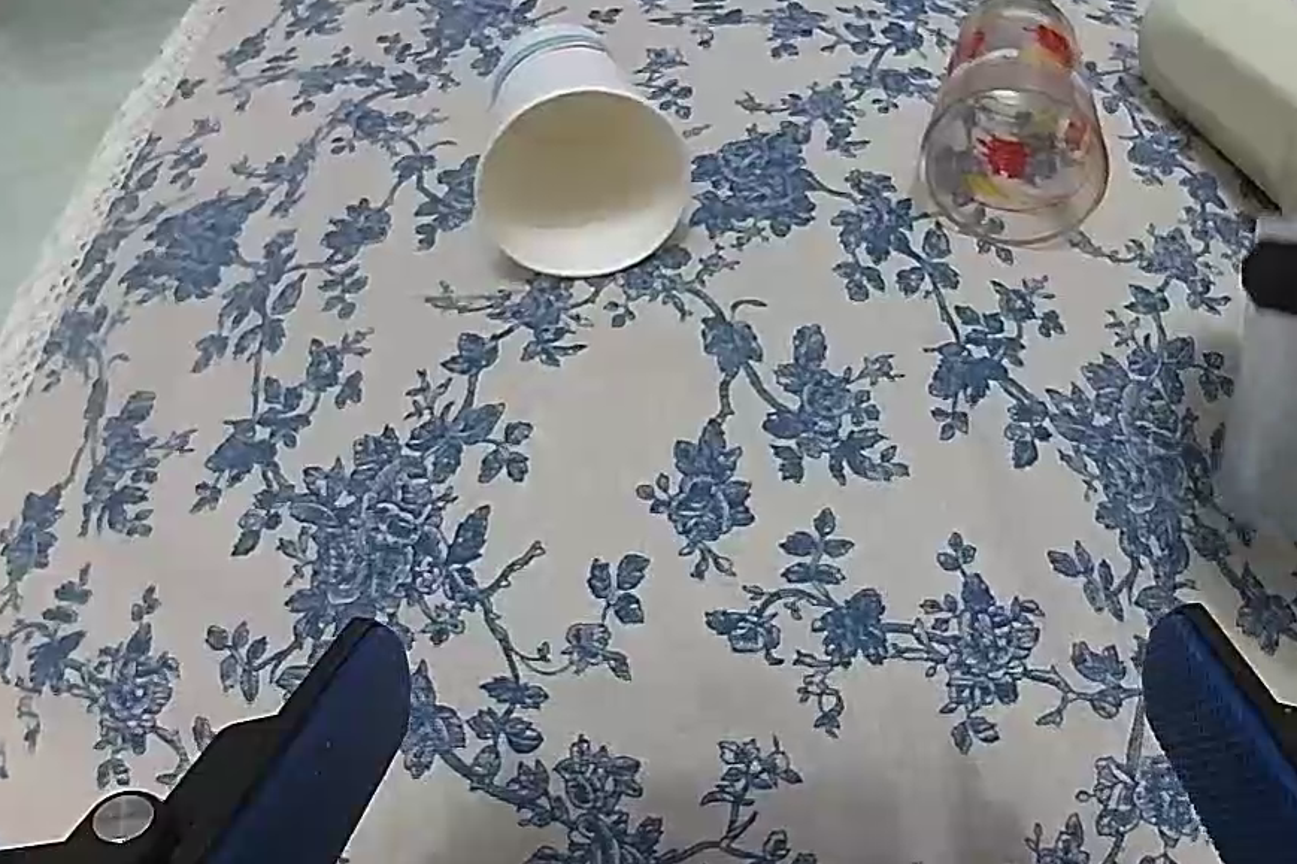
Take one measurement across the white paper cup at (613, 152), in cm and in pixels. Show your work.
True size ≈ 6.6 cm
Edge pixels: (482, 152), (687, 152)
Size in pixels = 687 - 482 = 205 px
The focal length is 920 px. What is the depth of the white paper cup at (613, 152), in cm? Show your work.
Depth = focal length · true size / size in pixels = 920 · 6.6 / 205 = 29.6 cm
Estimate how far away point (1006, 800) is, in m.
0.20
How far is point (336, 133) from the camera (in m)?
0.36
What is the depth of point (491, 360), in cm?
28.4
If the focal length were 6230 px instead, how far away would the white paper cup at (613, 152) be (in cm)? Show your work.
Depth = focal length · true size / size in pixels = 6230 · 6.6 / 205 = 200.6 cm
